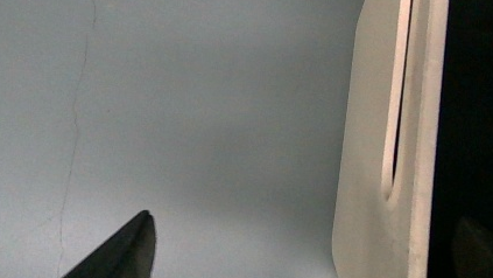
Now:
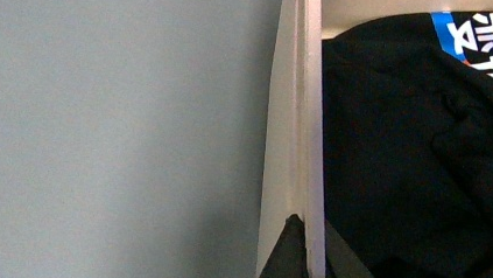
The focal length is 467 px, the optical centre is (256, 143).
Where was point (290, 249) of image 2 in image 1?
on the gripper
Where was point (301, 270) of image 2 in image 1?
on the gripper
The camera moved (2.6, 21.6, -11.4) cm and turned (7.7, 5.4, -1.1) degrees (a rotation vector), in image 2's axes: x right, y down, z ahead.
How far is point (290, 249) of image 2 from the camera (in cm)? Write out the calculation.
In image 1: it moves with the camera, so can't triangulate
Depth ≈ 8.4 cm
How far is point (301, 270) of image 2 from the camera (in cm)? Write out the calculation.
In image 1: it moves with the camera, so can't triangulate
Depth ≈ 8.0 cm
